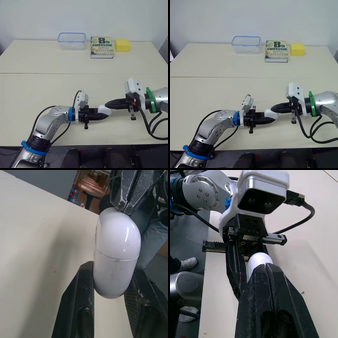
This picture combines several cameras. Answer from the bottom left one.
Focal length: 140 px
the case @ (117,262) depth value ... 6.1cm
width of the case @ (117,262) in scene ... 2.1cm
